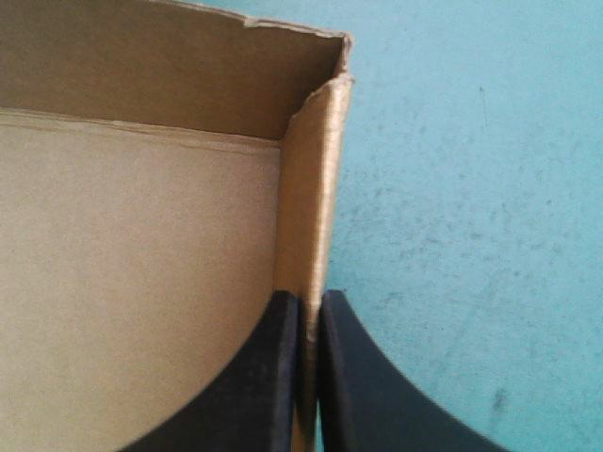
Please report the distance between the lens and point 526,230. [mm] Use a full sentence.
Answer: The range from the camera to point 526,230 is 207 mm.
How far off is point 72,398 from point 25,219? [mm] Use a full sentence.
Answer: The distance of point 25,219 from point 72,398 is about 72 mm.
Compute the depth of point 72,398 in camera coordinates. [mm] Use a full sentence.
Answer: The photo places point 72,398 at a depth of 182 mm.
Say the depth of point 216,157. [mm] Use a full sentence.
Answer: The z-distance from the camera to point 216,157 is 189 mm.
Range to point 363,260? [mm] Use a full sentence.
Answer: From the lens, point 363,260 is about 202 mm away.
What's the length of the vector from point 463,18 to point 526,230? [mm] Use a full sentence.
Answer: A straight line from point 463,18 to point 526,230 would be 97 mm long.
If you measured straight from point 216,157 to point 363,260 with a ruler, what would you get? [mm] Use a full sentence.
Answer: The distance of point 216,157 from point 363,260 is about 76 mm.
